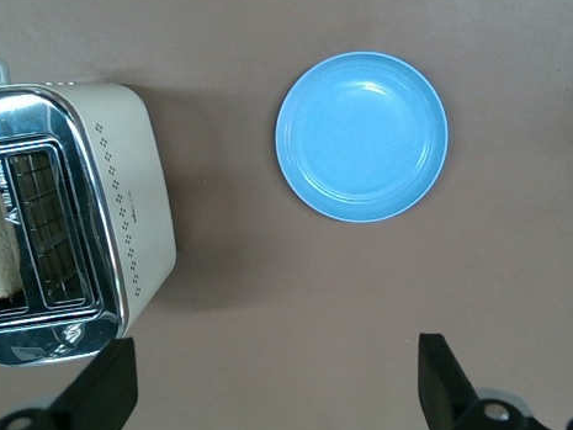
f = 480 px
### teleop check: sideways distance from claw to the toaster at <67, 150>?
19.2 centimetres left to line up with the toaster at <67, 150>.

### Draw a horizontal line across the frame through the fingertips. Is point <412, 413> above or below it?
Point <412, 413> appears below the fingertips in the frame.

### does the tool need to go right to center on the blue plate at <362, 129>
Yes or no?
Yes

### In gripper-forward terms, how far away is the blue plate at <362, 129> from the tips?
40.9 centimetres from the fingertips.

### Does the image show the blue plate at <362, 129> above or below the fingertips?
The blue plate at <362, 129> appears above the fingertips in the image.

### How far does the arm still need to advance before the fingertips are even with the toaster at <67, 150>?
Estimated 23.5 centimetres.

